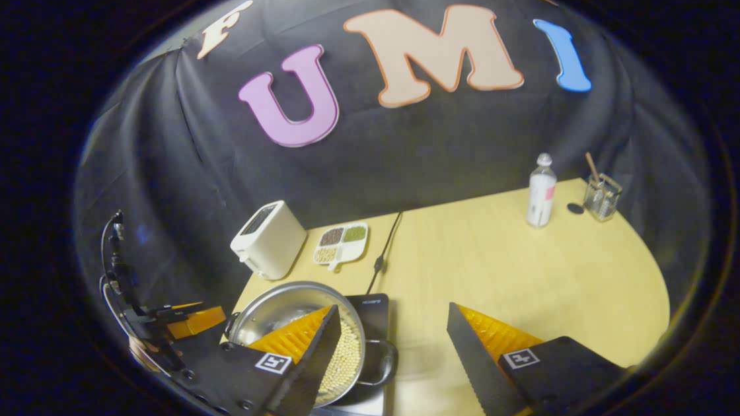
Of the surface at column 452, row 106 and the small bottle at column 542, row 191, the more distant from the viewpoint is the surface at column 452, row 106.
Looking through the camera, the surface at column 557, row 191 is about 45.9 cm away.
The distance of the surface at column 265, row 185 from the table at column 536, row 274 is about 74.9 cm.
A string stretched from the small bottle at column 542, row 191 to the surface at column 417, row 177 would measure 32.1 cm.
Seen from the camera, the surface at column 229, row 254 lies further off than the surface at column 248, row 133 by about 27.2 cm.
